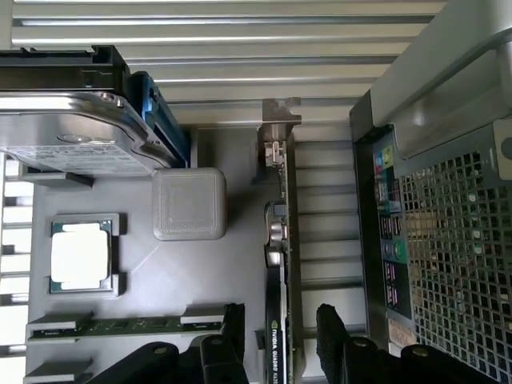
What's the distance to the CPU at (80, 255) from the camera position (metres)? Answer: around 0.241 m
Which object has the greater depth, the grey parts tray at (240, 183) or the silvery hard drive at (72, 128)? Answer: the grey parts tray
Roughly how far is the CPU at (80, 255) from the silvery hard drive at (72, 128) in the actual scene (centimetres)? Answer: around 13.6 cm
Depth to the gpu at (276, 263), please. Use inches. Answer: around 7.3 in
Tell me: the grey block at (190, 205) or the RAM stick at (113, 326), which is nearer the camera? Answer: the grey block
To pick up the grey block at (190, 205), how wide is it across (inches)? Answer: around 1.1 in
